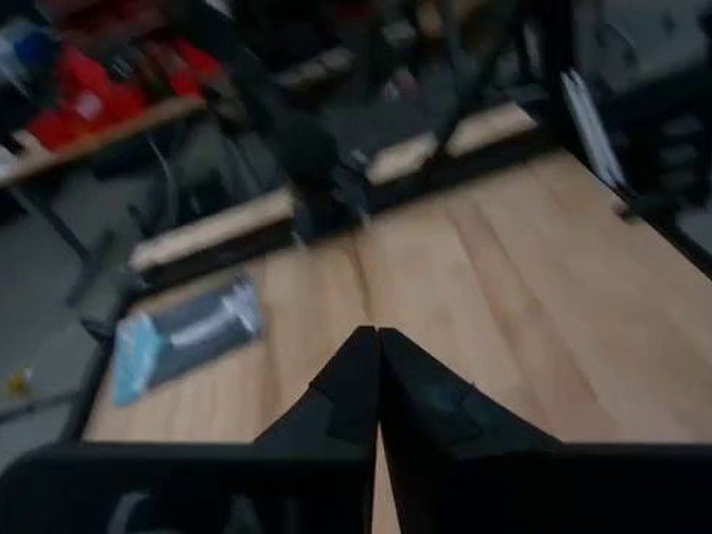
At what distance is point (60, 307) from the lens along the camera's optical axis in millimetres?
2735

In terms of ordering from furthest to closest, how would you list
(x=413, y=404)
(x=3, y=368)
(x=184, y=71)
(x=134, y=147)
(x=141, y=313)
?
(x=134, y=147)
(x=3, y=368)
(x=184, y=71)
(x=141, y=313)
(x=413, y=404)

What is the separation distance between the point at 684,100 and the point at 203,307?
30.15 inches

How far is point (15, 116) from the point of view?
251.0 centimetres

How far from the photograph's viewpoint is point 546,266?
22.26 inches

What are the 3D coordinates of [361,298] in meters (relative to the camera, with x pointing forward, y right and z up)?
(0.624, 0.006, -0.042)

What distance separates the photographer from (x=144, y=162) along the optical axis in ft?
9.436

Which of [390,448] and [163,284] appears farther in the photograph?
[163,284]

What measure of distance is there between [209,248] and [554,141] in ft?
1.909

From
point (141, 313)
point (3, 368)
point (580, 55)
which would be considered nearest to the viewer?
point (580, 55)

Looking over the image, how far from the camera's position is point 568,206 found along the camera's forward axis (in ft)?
2.064

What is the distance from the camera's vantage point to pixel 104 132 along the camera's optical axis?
2120 millimetres

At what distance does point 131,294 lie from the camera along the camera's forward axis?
79.4 centimetres

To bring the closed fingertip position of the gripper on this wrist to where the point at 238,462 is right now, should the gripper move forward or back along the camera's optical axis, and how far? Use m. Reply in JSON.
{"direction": "back", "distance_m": 0.075}

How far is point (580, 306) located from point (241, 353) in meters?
0.406

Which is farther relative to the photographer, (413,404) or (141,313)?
(141,313)

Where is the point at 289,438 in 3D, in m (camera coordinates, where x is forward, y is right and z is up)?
(0.060, -0.008, -0.022)

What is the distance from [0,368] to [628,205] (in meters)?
2.986

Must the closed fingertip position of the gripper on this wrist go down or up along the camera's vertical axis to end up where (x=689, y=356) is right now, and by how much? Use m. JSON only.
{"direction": "down", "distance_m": 0.059}

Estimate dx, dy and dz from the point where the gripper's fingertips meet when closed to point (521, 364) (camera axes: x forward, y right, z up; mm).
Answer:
(367, 156, -76)

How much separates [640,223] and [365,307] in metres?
0.338

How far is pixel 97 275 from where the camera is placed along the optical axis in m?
2.891

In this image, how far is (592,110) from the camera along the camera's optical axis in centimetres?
65.1

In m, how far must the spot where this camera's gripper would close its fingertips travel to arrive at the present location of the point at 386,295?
0.504

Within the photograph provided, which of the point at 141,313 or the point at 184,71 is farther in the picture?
the point at 184,71

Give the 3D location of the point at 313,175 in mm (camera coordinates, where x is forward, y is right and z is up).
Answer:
(695, -62, 132)

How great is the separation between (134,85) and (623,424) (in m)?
2.229
